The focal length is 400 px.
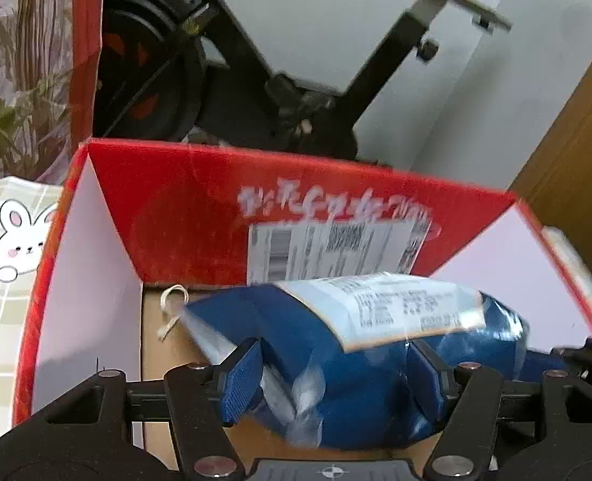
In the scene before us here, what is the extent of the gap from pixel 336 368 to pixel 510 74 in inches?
36.70

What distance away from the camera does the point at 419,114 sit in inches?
45.65

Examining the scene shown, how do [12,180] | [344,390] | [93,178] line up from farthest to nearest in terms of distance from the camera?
[12,180] > [93,178] > [344,390]

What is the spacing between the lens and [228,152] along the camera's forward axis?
21.6 centimetres

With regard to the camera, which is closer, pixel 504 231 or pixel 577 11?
pixel 504 231

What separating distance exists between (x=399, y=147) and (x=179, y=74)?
729 mm

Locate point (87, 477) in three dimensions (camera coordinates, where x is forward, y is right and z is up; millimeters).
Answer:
(52, -36, -39)

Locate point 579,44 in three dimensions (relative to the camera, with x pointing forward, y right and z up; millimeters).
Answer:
(557, 525, 382)

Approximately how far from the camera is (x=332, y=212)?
0.259m

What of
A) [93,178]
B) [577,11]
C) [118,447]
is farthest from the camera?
[577,11]

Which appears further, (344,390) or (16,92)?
(16,92)

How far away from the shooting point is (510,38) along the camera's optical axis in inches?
31.97

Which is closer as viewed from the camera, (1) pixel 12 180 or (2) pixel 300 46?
(1) pixel 12 180

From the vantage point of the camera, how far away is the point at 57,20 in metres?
0.536

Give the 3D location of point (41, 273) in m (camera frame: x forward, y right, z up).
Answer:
(0.136, -0.101, -0.012)

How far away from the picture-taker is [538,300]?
0.809 ft

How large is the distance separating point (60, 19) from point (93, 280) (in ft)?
2.061

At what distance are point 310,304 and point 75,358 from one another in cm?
10.3

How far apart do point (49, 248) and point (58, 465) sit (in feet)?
0.375

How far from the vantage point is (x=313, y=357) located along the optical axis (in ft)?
0.446

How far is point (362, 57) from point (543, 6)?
529mm

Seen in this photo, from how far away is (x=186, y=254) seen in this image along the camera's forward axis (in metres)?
0.262

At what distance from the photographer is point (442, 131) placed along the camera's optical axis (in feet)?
3.647
